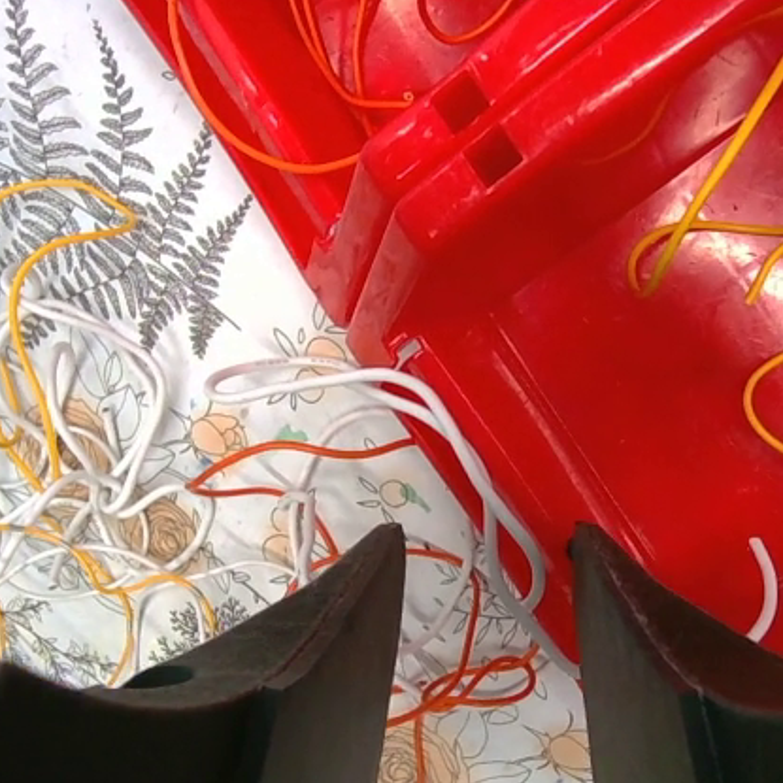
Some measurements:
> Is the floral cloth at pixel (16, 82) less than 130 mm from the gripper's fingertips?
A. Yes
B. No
B. No
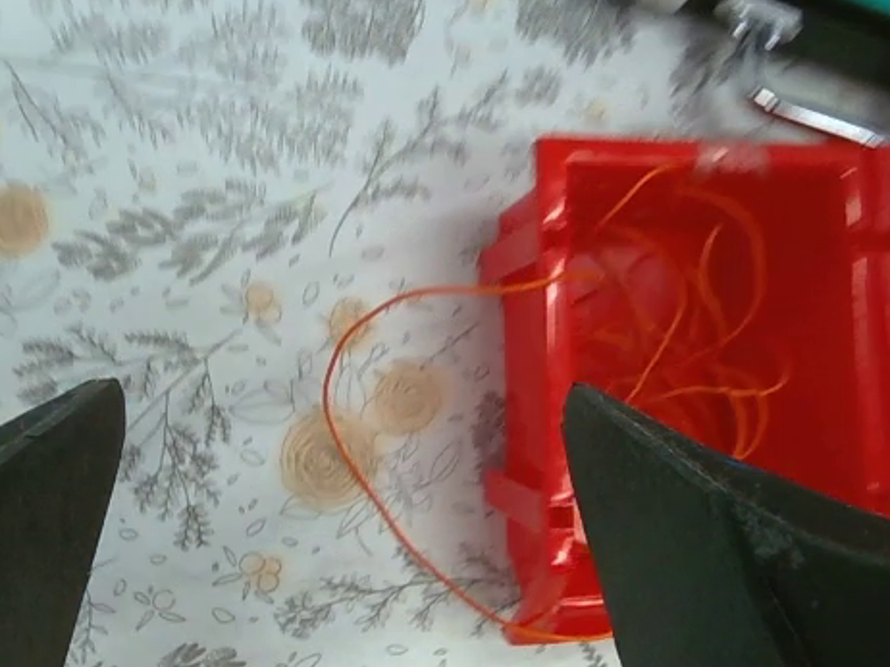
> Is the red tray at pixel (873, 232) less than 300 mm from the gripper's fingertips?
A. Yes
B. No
A. Yes
